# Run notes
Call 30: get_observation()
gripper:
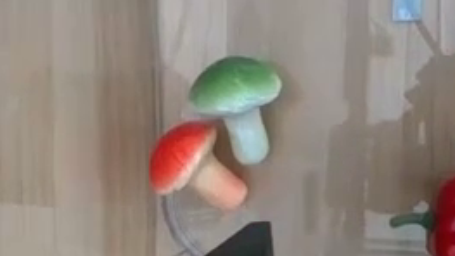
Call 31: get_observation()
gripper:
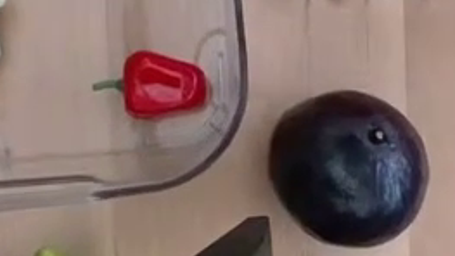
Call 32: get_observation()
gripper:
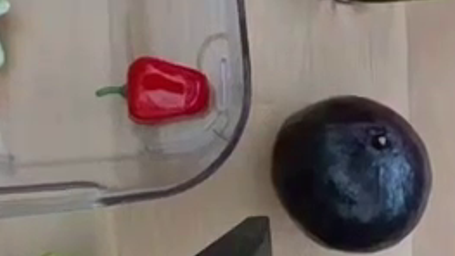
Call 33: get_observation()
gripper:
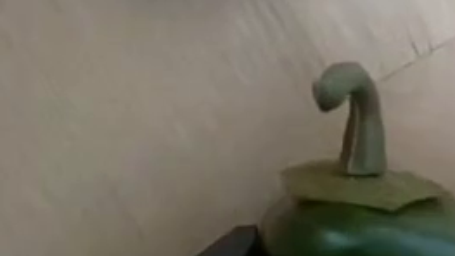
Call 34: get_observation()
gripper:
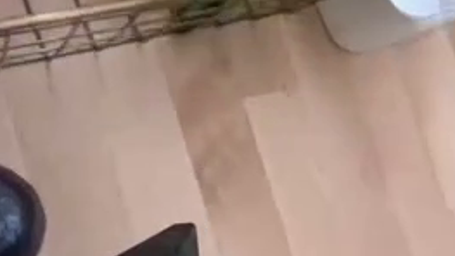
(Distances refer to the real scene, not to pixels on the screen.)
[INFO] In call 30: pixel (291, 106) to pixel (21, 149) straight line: 11.6 centimeters.
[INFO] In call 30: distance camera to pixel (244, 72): 17.6 centimeters.
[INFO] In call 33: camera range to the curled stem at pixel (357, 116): 9.2 centimeters.
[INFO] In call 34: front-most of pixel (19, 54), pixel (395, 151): Pixel (19, 54).
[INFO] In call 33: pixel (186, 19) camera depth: 10.8 centimeters.
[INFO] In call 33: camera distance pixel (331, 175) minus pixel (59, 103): -2.0 centimeters.
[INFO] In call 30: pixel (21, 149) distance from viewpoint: 24.4 centimeters.
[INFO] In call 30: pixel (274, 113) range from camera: 20.1 centimeters.
